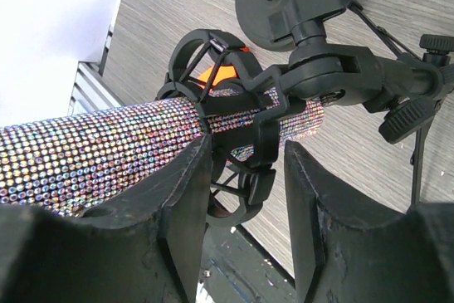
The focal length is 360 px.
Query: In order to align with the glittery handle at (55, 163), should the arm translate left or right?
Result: I'd say left.
